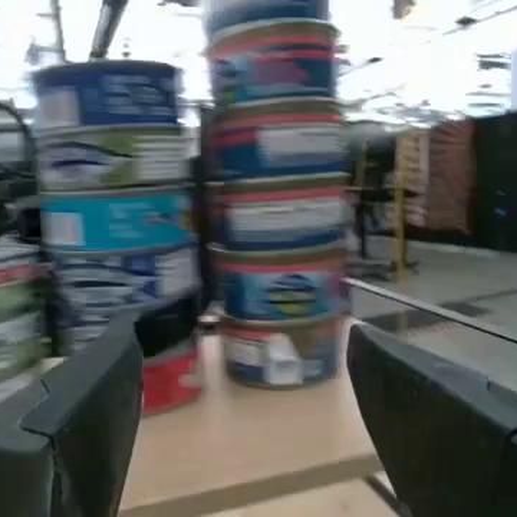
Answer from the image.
> Which direction and how far sideways to align the fingertips with the stacks near <276, 201>? (Unit: centimeters)
2.8 centimeters to the right
> how much further forward from the fingertips to the stacks near <276, 201>
(Unit: centimeters)
~16.2 centimeters
